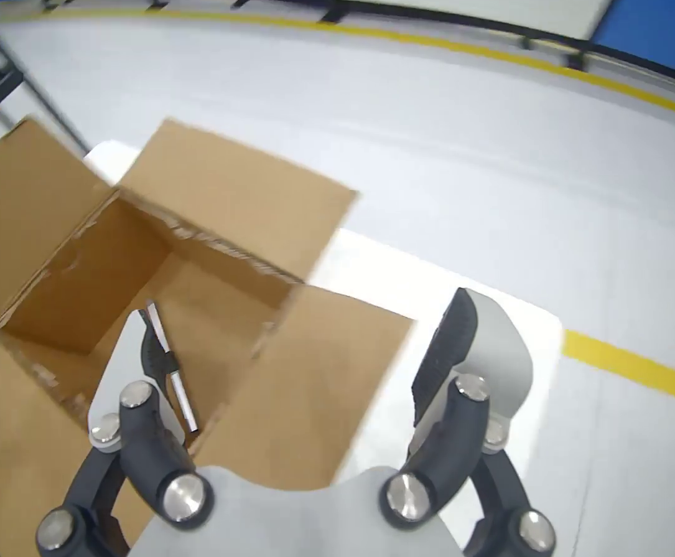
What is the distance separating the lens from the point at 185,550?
0.164 ft

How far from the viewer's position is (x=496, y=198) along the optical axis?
1.32 metres

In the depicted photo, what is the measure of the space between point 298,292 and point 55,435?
25.9 centimetres

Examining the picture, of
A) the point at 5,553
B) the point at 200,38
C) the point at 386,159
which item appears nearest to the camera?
the point at 5,553

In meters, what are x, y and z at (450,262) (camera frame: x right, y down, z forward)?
(0.416, -0.047, 1.186)

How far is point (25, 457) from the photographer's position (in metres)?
0.23

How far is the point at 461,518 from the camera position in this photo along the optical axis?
356mm

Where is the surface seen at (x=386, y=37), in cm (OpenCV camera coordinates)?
(30.3, -148.9, 185.4)

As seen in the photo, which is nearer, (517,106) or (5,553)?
(5,553)

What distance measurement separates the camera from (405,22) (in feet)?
6.07

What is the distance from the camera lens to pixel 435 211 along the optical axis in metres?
1.28

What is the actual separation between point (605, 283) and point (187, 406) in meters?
1.42

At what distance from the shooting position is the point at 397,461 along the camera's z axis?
0.38 m

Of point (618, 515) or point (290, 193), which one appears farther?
point (618, 515)

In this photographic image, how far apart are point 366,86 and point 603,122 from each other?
3.957ft

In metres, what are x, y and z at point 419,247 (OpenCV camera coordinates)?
(0.309, -0.106, 1.215)

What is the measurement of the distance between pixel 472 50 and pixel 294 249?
2130 millimetres

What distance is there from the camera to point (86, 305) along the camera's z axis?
396 millimetres

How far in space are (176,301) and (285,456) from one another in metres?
0.35

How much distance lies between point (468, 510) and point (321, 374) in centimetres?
27.9

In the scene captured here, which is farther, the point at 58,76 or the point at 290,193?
the point at 58,76

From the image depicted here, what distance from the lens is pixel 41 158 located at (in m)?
0.31

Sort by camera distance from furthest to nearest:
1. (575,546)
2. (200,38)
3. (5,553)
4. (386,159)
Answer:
(200,38) → (386,159) → (575,546) → (5,553)
